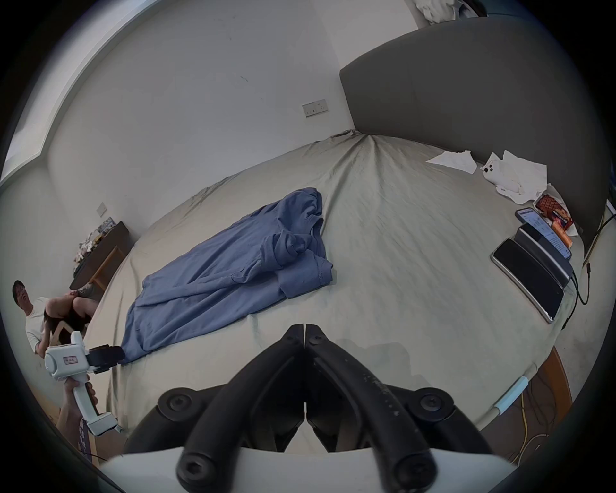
[request] quick q: the surface at column 293, row 189 farther from cam than the surface at column 405, row 382?
[reply] yes
[request] How far does the surface at column 339, row 125 lie from the point of view of this shot?
[reply] approx. 1.171m
[request] How far is the surface at column 434, row 162 from where the picture was taken?
[reply] approx. 0.456m
